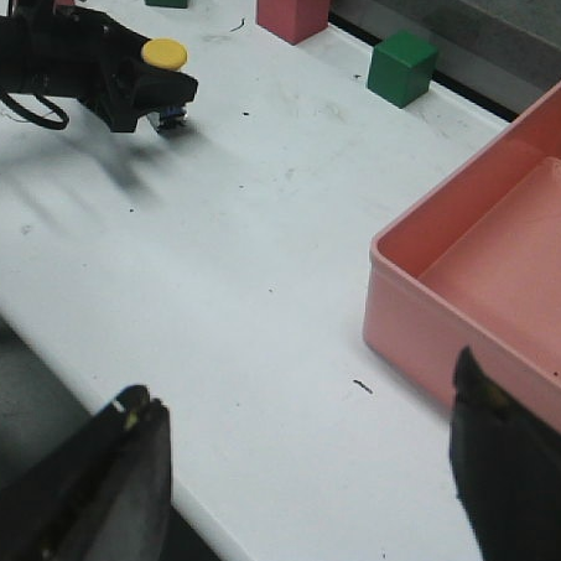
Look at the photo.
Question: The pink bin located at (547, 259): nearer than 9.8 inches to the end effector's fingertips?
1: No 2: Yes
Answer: 1

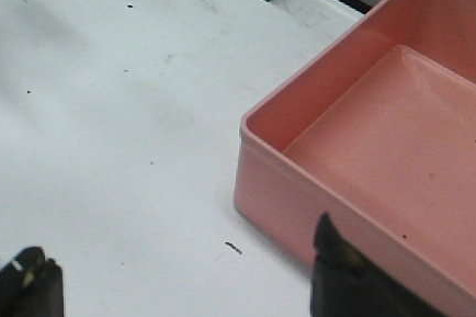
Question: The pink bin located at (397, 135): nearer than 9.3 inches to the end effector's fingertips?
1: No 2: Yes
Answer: 1

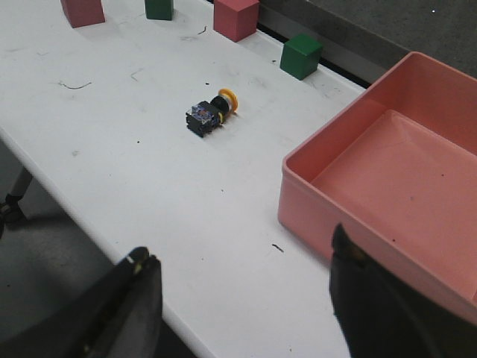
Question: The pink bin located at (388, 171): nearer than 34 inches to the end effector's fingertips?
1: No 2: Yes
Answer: 2

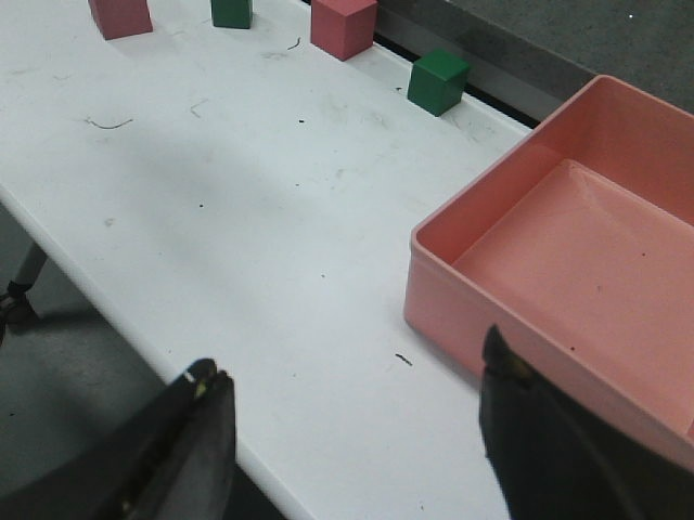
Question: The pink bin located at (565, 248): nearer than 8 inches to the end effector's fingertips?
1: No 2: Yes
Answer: 1

